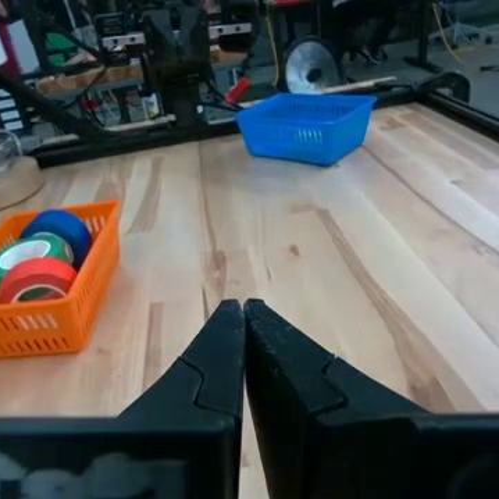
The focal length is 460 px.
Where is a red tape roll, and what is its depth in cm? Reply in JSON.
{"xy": [38, 280], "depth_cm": 31.1}
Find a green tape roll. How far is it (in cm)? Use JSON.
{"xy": [45, 245], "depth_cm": 36.9}
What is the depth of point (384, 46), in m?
4.342
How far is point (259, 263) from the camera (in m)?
0.390
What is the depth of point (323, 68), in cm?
326.9
